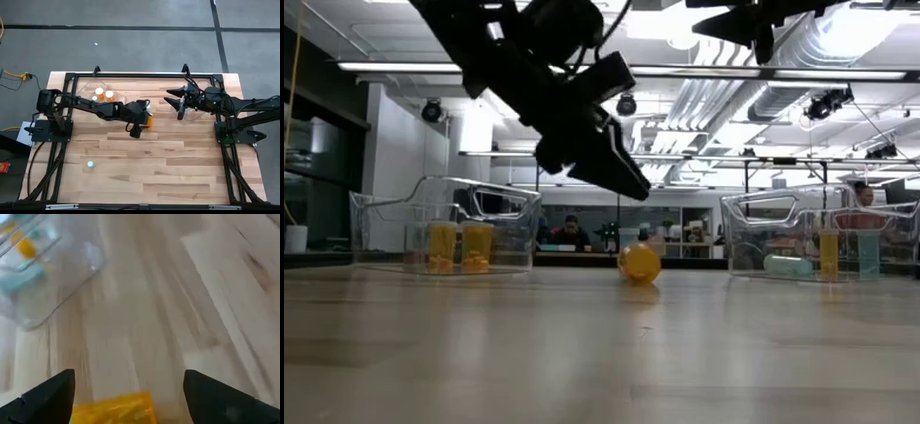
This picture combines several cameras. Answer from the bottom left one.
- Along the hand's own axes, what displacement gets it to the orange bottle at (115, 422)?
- Left by 0.8 centimetres, down by 6.7 centimetres and forward by 5.0 centimetres
